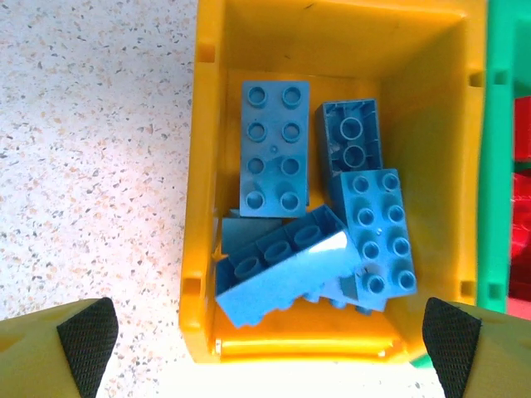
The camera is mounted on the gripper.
Getting the TCP in line with the stray blue brick at (366, 196) takes 1.8 inches right and 0.1 inches up.
Getting the TCP in line with the blue studded plastic brick at (274, 166) takes 0.1 inches right and 0.7 inches up.
Relative to the camera, the blue studded plastic brick at (274, 166) sits at a depth of 5.9 inches.
